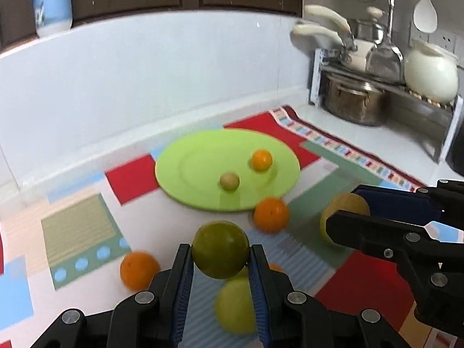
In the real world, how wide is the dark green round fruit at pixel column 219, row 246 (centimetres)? 2.6 cm
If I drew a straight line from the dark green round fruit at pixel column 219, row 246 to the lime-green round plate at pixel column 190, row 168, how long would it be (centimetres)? 28.9 cm
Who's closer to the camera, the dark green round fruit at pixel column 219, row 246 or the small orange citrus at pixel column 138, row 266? the dark green round fruit
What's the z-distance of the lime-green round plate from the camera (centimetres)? 38.5 cm
